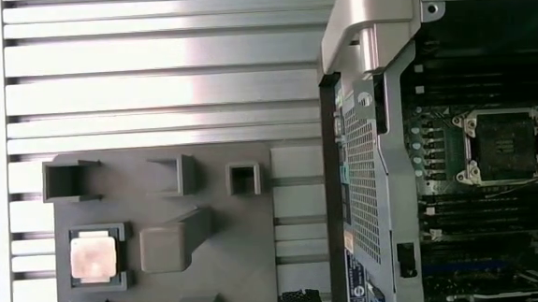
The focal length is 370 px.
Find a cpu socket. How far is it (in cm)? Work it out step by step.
Position in the image: (505, 141)
Edges: (500, 110), (506, 184)
Size in the image = √((506 - 500)² + (184 - 110)²) = 74 px
True size ≈ 7.4 cm
Depth = focal length × true size / size in the image = 370 × 7.4 / 74 = 37.0 cm
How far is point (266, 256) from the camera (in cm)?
37.4
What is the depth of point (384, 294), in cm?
23.1
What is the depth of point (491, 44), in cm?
33.3
